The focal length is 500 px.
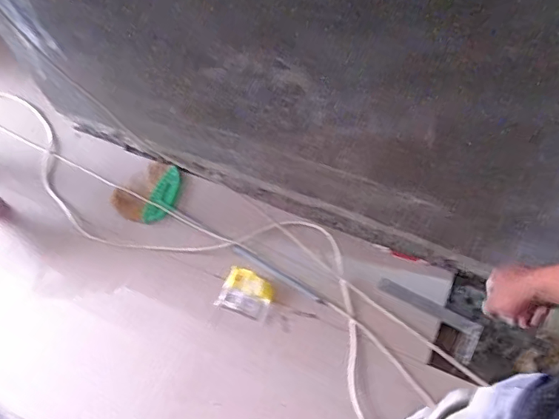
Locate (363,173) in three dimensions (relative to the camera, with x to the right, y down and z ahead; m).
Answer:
(0.208, -0.090, 1.264)

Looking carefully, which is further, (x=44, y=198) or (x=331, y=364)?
(x=44, y=198)

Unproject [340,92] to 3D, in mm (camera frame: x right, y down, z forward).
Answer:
(123, -236, 1011)

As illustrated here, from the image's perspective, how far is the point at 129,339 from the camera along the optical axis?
1437 millimetres

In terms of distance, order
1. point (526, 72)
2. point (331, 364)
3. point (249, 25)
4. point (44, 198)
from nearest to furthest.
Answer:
1. point (526, 72)
2. point (249, 25)
3. point (331, 364)
4. point (44, 198)

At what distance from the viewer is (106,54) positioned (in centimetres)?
124.0

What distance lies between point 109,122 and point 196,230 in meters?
0.445

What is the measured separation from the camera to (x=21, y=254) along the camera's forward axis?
5.068ft

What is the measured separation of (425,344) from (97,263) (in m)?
1.007

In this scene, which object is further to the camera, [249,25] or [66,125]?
[66,125]

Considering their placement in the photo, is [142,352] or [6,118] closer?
[142,352]

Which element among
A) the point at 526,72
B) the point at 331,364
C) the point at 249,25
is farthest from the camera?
the point at 331,364

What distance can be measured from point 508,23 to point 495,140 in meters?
0.329

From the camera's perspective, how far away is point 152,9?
1011 mm

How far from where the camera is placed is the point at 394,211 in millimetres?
1354

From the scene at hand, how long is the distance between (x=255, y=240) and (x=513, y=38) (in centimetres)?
98.6

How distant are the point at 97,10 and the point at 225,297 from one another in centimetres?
83.8

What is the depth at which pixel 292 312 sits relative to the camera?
1.460 meters

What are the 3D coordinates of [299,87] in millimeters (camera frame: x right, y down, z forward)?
(42, -257, 1055)

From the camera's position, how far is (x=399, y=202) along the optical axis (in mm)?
1306

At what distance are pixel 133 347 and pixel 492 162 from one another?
3.450ft

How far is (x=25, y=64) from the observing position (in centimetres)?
146.5

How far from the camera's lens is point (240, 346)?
1430 mm
